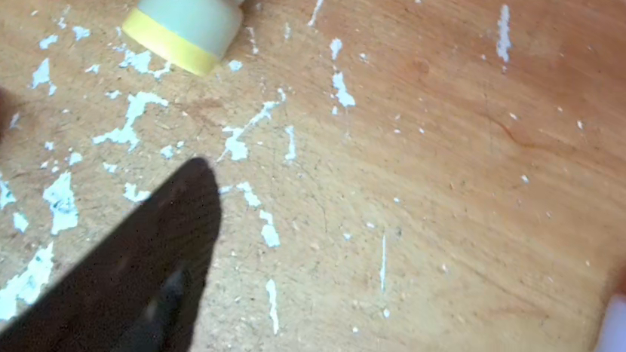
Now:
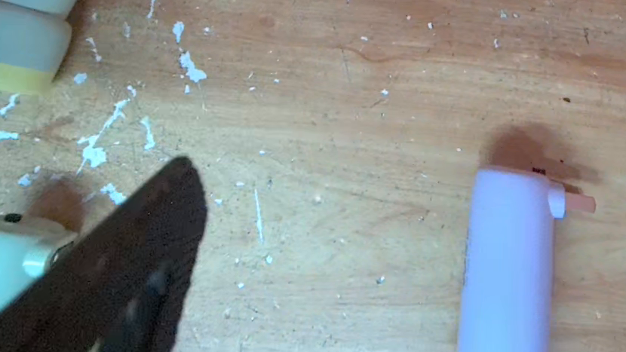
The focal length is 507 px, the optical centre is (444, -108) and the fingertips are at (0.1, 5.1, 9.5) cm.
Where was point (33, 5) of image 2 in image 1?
out of view
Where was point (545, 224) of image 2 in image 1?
out of view
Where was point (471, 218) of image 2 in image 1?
[596, 342]
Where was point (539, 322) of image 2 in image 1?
out of view
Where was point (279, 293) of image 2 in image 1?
[390, 350]
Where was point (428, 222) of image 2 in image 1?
[547, 328]
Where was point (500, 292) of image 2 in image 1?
out of view
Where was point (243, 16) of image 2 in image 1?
[400, 54]
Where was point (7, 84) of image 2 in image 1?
[174, 53]
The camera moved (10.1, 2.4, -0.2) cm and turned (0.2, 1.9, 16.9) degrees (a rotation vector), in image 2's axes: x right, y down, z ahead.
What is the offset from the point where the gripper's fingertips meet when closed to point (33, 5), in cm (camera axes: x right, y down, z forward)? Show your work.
Same point in image 1: out of view, so can't triangulate
Depth by eye ≈ 24.5 cm
Right of the camera ≈ -19.9 cm
Down from the camera ≈ 5.1 cm
From the fingertips = (right, down, depth) - fingertips = (-19.9, 5.1, 24.5) - (0.1, 5.1, 9.5) = (-20.0, 0.0, 15.0) cm
Between the fingers? no
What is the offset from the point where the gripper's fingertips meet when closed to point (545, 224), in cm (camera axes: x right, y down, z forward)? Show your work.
Same point in image 1: out of view, so can't triangulate
Depth by eye ≈ 21.7 cm
Right of the camera ≈ 4.3 cm
Down from the camera ≈ 13.3 cm
From the fingertips = (right, down, depth) - fingertips = (4.3, 13.3, 21.7) - (0.1, 5.1, 9.5) = (4.2, 8.2, 12.2) cm
Between the fingers? no
